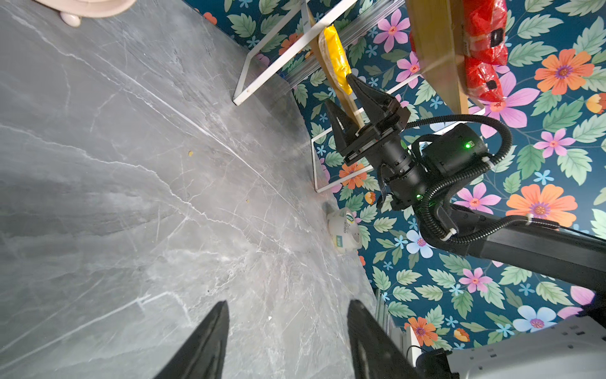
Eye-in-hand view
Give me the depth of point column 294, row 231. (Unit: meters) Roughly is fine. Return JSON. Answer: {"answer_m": 0.38}
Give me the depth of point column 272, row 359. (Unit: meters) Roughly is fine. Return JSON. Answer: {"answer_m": 0.24}
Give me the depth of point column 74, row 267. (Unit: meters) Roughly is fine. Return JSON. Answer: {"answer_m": 0.14}
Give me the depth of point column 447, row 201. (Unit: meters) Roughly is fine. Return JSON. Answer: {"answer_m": 0.31}
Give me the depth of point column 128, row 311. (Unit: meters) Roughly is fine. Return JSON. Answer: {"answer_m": 0.15}
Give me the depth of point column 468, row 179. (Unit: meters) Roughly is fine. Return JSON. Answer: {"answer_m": 0.30}
